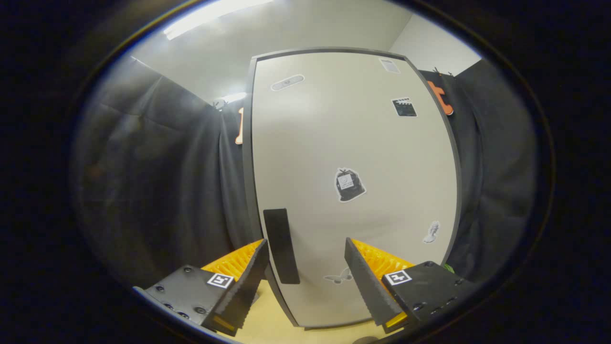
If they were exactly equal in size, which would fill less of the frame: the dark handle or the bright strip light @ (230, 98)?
the bright strip light
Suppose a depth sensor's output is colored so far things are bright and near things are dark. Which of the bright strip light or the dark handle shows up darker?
the dark handle
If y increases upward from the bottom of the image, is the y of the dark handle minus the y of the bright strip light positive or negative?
negative
